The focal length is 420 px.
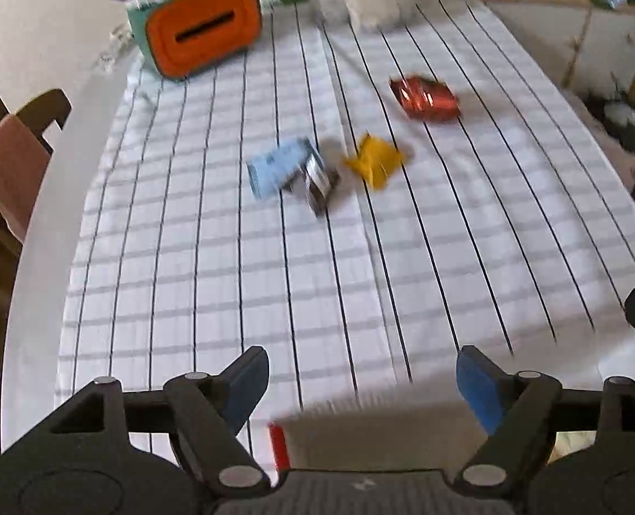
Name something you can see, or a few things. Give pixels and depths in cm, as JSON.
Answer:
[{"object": "red foil packet", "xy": [426, 98], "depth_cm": 43.5}, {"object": "yellow packet", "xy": [376, 159], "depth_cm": 44.3}, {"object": "dark packet", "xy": [321, 187], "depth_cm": 41.8}, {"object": "striped cloth", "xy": [311, 285], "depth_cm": 39.4}, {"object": "light blue packet", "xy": [278, 168], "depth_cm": 45.9}]

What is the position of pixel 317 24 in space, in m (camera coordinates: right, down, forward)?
(-0.009, -0.412, 0.657)

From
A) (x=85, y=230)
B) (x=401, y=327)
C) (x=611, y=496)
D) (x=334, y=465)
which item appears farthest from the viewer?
(x=85, y=230)

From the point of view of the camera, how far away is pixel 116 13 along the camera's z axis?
0.82 m

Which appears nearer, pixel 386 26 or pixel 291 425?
pixel 291 425

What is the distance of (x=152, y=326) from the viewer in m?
0.39

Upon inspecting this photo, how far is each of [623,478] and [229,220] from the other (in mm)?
431

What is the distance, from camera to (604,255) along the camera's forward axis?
0.37 metres

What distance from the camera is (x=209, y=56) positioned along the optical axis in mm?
589

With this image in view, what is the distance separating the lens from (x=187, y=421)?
8.0 cm

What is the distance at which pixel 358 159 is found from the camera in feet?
1.47

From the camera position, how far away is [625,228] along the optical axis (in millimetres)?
384

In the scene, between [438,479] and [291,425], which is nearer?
[438,479]

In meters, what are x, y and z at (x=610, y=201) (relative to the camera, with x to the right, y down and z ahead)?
(0.346, -0.068, 0.405)

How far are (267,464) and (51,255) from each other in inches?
14.52

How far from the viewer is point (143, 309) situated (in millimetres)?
398

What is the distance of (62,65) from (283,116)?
2.707 ft

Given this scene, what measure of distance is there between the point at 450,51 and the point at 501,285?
42.1cm
